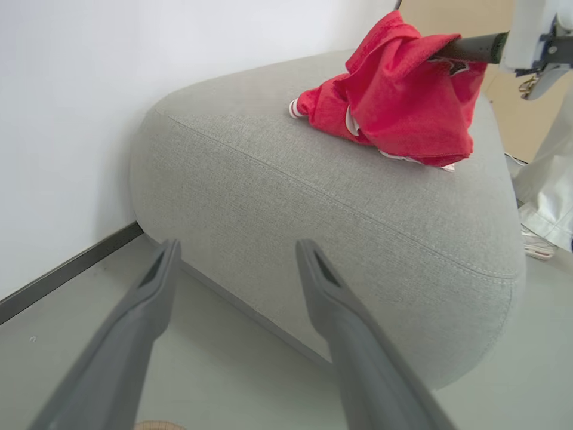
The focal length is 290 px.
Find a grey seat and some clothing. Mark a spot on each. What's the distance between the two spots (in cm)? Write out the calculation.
Grey seat: at (248, 183), depth ≈ 34.5 cm
Clothing: at (397, 105), depth ≈ 29.1 cm
Offset across the image ≈ 16.9 cm
Depth offset = 34.5 - 29.1 = 5.4 cm
Straight-line distance = √(offset across the image² + depth offset²) = √(16.9² + 5.4²) = 17.7 cm
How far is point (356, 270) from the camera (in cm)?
31.1
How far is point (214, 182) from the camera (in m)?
0.36
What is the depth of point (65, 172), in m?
0.43
